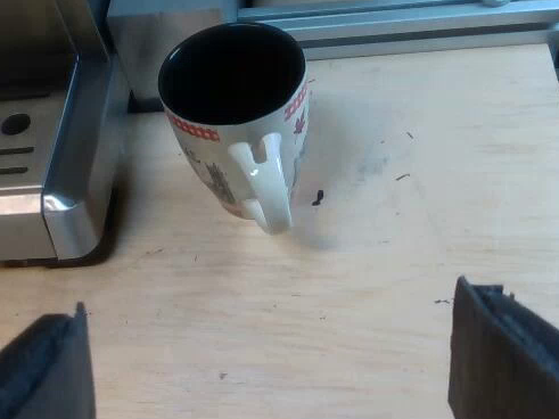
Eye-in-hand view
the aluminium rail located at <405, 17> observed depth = 51 centimetres
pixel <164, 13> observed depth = 46 centimetres
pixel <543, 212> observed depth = 43 centimetres
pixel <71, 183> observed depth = 41 centimetres
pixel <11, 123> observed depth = 45 centimetres
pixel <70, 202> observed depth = 40 centimetres
